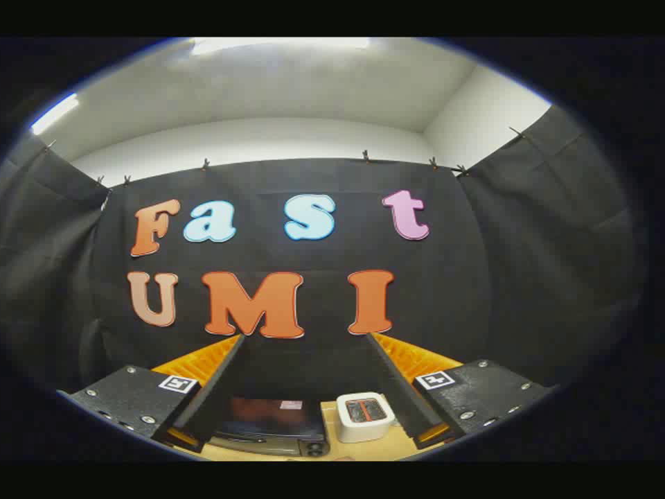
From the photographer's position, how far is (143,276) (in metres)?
0.707

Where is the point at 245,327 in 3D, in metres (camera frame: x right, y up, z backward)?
(-0.294, -0.308, -0.696)

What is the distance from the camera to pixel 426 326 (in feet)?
2.528

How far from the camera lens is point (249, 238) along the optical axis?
79.5 centimetres

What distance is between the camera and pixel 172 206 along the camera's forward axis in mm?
809

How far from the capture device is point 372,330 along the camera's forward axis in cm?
74.2

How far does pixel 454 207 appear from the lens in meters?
0.954

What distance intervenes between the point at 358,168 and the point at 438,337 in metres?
0.866

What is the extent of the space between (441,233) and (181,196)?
1154mm

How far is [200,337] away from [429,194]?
1.169 m

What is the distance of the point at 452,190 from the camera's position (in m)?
0.987

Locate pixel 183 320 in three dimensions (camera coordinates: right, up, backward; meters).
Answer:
(-0.553, -0.305, -0.678)

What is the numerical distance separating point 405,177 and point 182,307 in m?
1.129

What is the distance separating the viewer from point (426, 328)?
768 millimetres

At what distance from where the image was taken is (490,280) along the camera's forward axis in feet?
2.872

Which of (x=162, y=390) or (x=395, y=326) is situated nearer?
(x=162, y=390)

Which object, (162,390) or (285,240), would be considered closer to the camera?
(162,390)

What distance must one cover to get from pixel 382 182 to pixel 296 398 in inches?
40.94

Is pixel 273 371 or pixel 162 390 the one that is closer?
pixel 162 390

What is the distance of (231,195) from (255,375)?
31.89 inches

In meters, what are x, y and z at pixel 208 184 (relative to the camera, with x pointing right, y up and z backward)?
(-0.537, 0.341, -0.856)
